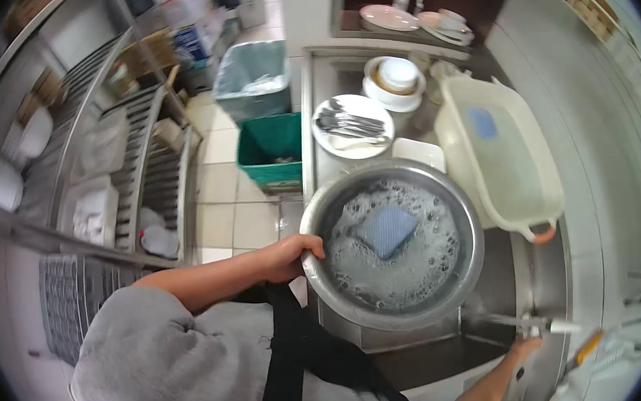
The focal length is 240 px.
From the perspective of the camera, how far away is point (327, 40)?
72.9 cm

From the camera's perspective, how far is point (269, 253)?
0.335 m

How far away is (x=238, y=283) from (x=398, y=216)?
299mm

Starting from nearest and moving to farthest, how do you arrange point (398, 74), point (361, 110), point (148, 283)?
point (148, 283) < point (398, 74) < point (361, 110)

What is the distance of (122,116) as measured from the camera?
0.813m

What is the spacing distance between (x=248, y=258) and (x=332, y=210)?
7.00 inches

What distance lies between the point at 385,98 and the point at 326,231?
466mm

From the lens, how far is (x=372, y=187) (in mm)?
456

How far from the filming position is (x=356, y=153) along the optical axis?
24.21 inches

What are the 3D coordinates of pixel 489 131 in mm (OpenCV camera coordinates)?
(475, -191, 523)

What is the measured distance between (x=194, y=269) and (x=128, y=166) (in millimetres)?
907

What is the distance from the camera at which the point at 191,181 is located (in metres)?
1.513

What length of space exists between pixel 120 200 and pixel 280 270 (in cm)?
94.7

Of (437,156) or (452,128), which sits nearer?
(452,128)

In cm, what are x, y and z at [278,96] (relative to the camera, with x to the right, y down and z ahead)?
(-19.2, -46.8, 99.5)

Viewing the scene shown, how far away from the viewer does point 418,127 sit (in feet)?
2.781

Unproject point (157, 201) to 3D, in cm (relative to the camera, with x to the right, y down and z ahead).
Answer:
(-96.5, 0.9, 117.1)

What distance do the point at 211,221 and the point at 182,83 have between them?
1.082m

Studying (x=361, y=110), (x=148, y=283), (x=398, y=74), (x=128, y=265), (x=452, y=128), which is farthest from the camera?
(x=128, y=265)

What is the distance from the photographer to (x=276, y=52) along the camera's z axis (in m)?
1.159

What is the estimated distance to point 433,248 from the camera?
38.8 centimetres

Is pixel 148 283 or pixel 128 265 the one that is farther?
pixel 128 265

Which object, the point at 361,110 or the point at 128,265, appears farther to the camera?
the point at 128,265
